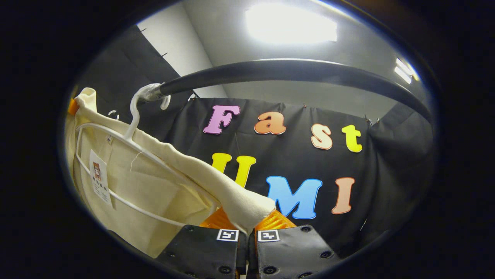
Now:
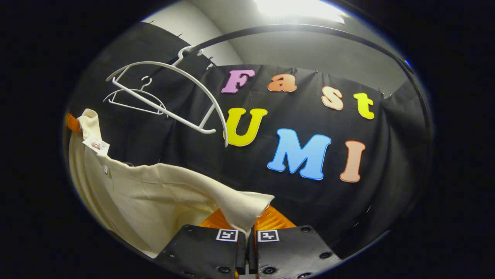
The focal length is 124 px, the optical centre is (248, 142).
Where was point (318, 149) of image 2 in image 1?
[310, 192]
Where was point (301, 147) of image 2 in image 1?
[293, 193]
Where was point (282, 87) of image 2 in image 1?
[270, 128]
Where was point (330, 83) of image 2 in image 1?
[319, 119]
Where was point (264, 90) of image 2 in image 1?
[250, 132]
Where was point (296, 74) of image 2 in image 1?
[284, 112]
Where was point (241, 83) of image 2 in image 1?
[225, 123]
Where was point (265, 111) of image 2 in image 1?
[253, 159]
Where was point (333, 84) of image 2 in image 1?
[322, 119]
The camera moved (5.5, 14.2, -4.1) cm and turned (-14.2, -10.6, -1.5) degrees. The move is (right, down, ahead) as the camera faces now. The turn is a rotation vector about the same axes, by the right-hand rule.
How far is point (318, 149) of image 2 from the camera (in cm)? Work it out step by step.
Match in image 1: (310, 192)
Lens distortion: too large to triangulate
Depth by eye ≈ 60.0 cm
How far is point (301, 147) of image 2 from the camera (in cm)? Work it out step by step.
Match in image 1: (293, 193)
Lens distortion: too large to triangulate
Depth by eye ≈ 63.1 cm
